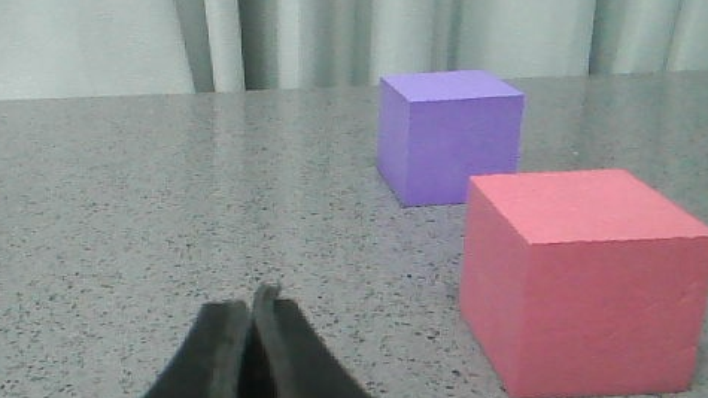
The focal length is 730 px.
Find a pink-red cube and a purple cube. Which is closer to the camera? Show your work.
Pink-red cube: pixel (580, 279), depth ≈ 22.9 cm
Purple cube: pixel (450, 134), depth ≈ 38.2 cm
Compare the depths: 22.9 < 38.2
Closer to the camera: pink-red cube
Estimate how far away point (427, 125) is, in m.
0.379
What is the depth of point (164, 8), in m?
0.609
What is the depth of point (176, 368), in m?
0.090
